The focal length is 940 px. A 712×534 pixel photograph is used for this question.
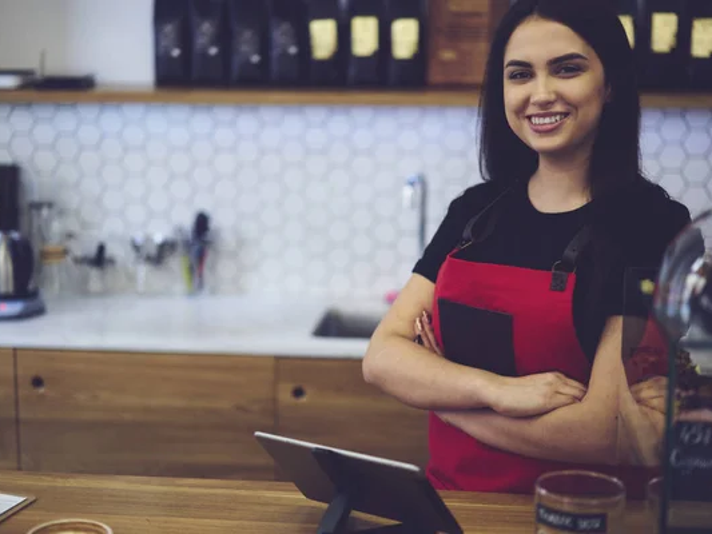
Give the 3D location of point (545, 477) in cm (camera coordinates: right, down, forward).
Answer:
(24, 27, 120)

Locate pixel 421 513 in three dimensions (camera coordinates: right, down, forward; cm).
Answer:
(9, 33, 127)

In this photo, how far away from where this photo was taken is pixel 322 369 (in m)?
2.58

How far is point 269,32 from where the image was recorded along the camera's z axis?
2889 mm

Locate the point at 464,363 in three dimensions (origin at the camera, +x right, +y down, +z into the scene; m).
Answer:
(0.22, 0.19, 1.86)

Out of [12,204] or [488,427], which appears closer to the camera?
[488,427]

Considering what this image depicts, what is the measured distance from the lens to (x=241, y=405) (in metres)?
2.61

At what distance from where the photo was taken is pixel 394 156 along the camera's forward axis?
3124mm

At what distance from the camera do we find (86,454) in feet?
8.76

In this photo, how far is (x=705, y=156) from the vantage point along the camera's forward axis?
3.03m

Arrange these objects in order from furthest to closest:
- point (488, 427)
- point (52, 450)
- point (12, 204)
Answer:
point (12, 204) → point (52, 450) → point (488, 427)

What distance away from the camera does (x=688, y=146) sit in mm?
3031

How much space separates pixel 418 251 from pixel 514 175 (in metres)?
1.21

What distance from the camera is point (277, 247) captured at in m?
3.21

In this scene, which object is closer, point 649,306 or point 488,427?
point 649,306

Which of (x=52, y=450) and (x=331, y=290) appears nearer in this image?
(x=52, y=450)

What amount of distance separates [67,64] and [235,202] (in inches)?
28.8

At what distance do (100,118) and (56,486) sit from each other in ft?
6.16

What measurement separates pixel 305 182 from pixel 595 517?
7.11ft

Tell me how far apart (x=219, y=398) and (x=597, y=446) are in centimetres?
126

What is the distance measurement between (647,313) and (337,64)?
1.76 m

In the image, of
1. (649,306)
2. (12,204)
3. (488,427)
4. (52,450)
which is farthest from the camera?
(12,204)

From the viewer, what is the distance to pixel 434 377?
1770 millimetres
